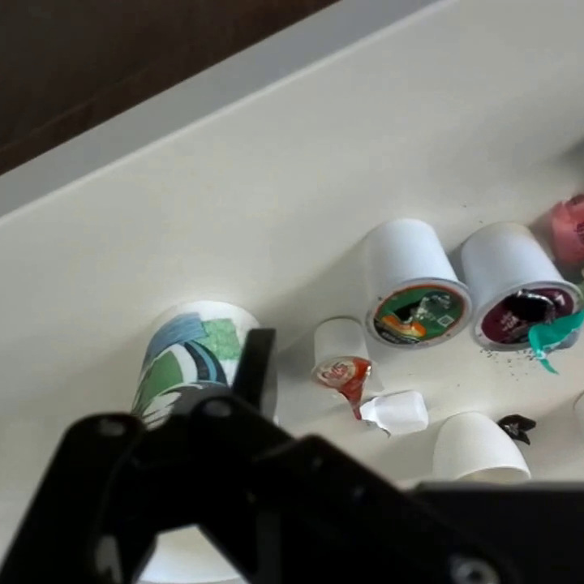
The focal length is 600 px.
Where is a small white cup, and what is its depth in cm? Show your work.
Pixel: (477, 455)
Opposite edges: (434, 444), (518, 449)
Apparent size = sqrt((518 - 434)^2 + (449 - 444)^2) = 84 px
Physical size: about 5.6 cm
Distance from the camera = focal length * physical size / apparent size = 600 * 5.6 / 84 = 40.0 cm
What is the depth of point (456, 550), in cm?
7.2
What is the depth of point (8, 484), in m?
0.421
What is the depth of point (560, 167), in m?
0.261
